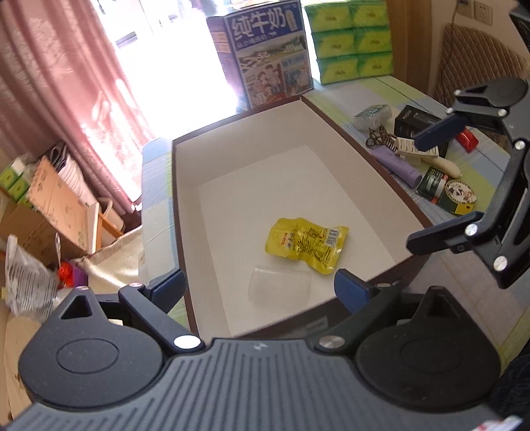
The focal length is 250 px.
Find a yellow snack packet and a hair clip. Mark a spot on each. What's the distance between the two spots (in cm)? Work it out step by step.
Yellow snack packet: pixel (306, 244), depth ≈ 32.9 cm
Hair clip: pixel (378, 135), depth ≈ 44.4 cm
Offset across the image ≈ 26.6 cm
Depth offset = 44.4 - 32.9 = 11.5 cm
Distance = √(offset across the image² + depth offset²) = √(26.6² + 11.5²) = 29.0 cm
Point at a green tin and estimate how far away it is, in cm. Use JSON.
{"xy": [446, 192], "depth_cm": 33.9}
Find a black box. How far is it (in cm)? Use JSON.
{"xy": [414, 121], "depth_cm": 40.5}
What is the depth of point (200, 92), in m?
1.535
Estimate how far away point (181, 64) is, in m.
1.349
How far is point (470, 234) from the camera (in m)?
0.078
